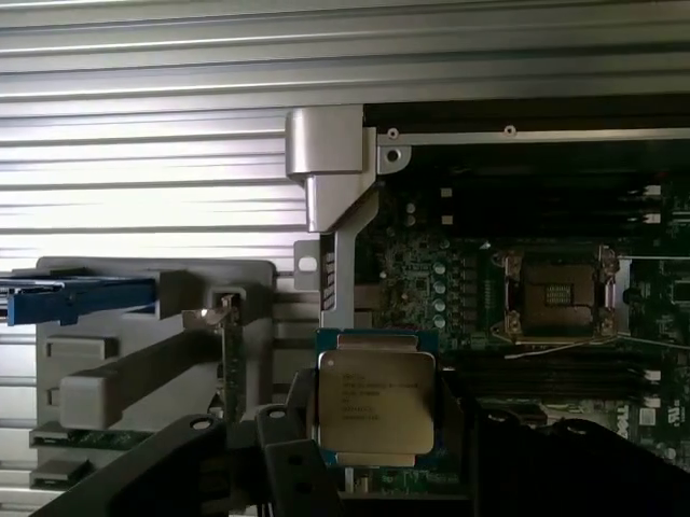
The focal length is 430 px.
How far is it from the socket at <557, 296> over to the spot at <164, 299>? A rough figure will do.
Roughly 31 cm.
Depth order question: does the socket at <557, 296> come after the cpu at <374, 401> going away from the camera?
yes
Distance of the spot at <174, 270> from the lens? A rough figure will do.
Roughly 36 cm from the viewpoint.
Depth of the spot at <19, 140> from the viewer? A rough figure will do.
Looks like 38 cm.
